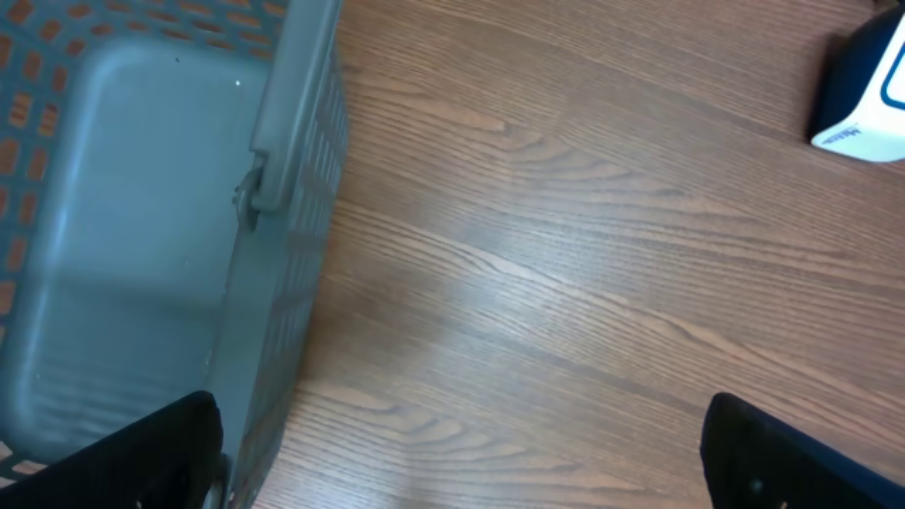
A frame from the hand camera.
Q: How much approach distance remains between the fingertips and the basket seen at [164, 110]? I need it in inches. Leave out the unit.
A: 13.7
Q: Find the gripper displacement, left-right and up-down in the camera view, that aligns it with the basket seen at [164, 110]. I need it in inches. Leave out the unit. Positive means left and down.
A: [+10.2, -0.4]
